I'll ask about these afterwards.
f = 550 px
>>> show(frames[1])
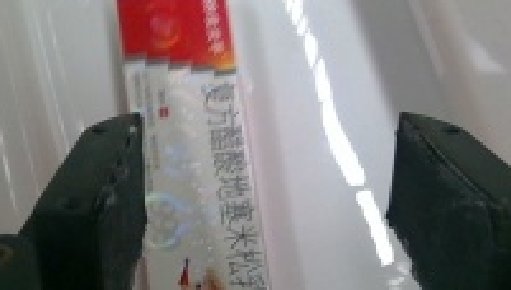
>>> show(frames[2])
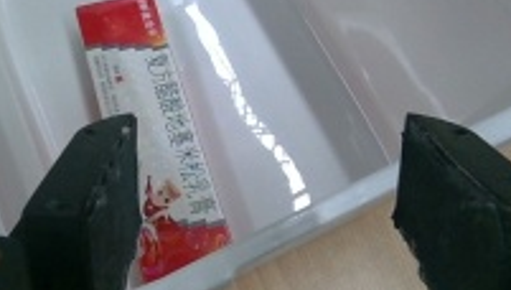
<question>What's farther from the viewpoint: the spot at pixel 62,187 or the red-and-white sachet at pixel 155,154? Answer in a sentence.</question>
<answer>The red-and-white sachet at pixel 155,154 lies farther out.</answer>
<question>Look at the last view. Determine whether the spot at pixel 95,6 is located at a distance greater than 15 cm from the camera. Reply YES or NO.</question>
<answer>YES</answer>
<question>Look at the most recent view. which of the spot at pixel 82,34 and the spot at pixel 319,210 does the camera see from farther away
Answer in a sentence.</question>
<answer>The spot at pixel 82,34 is more distant.</answer>
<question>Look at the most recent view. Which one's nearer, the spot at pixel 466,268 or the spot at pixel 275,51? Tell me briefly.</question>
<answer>Closer: the spot at pixel 466,268</answer>
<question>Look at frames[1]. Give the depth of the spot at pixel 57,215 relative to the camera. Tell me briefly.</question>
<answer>Roughly 7.0 cm.</answer>
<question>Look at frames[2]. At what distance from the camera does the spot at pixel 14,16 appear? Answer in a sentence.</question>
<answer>The camera is 29.1 cm from the spot at pixel 14,16.</answer>
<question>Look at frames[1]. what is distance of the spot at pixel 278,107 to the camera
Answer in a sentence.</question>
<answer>The depth is 22.0 cm.</answer>
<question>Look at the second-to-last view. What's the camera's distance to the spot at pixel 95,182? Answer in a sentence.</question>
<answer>That's 7.8 cm.</answer>
